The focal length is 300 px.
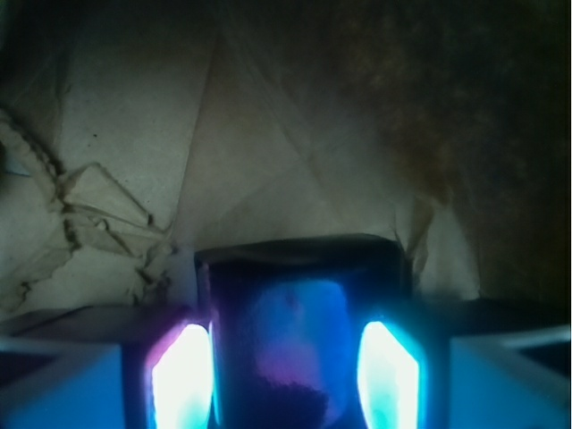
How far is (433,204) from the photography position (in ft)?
0.288

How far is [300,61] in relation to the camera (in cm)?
8.3

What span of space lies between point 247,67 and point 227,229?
0.046 m

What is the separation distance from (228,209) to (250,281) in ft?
0.078

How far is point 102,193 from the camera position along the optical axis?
0.075 meters

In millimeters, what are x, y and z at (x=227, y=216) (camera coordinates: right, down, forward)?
(-13, 0, 84)

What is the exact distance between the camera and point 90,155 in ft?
0.241

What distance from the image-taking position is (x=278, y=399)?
0.238 ft

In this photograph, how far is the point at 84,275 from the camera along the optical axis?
0.075m

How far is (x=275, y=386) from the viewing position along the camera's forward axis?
0.237 feet

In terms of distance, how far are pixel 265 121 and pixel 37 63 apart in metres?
0.060

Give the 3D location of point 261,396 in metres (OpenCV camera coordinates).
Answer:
(-0.003, 0.045, 0.072)

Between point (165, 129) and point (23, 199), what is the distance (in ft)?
0.133

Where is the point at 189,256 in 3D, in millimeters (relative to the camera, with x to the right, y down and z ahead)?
(-23, 10, 82)

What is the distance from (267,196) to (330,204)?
19 mm

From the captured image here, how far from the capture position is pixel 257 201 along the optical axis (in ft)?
0.283

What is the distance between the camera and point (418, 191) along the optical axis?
0.289 ft

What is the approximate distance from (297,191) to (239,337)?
0.044 m
